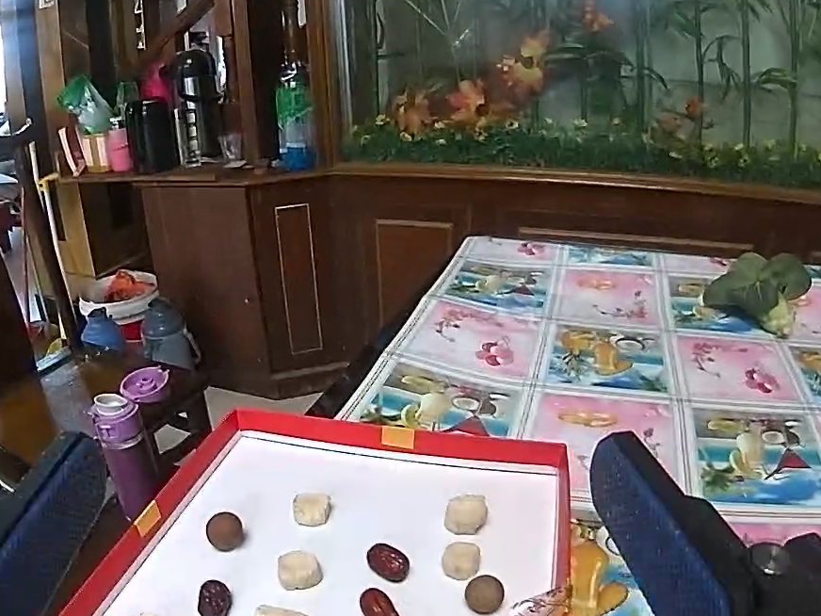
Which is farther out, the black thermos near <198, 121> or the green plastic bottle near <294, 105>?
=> The black thermos
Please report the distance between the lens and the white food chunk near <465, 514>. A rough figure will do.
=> ~34 centimeters
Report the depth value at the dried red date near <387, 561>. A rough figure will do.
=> ~31 centimeters
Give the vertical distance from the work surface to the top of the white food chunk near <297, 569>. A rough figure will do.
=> ~3 centimeters
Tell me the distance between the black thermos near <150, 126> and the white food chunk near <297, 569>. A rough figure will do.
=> ~163 centimeters
